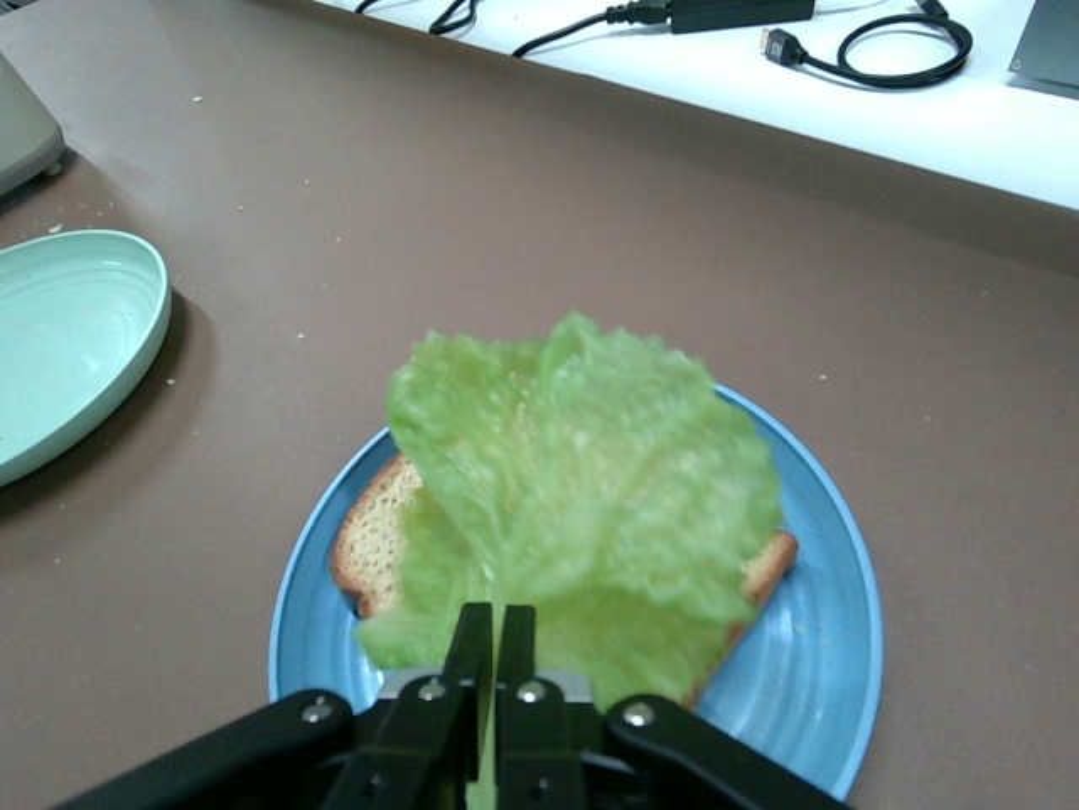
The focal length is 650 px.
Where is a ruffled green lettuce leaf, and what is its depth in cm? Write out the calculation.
Pixel: (574, 456)
Edges: (423, 481), (767, 542)
Span in pixels = sqrt((767 - 423)**2 + (542 - 481)**2) = 349 px
Physical span ~ 9.3 cm
Distance from the camera = focal length * physical span / span in pixels = 650 * 9.3 / 349 = 17.3 cm
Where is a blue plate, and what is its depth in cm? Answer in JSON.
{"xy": [835, 576], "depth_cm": 20.6}
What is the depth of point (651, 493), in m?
0.17
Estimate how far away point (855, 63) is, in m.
0.44
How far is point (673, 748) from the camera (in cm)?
10.1
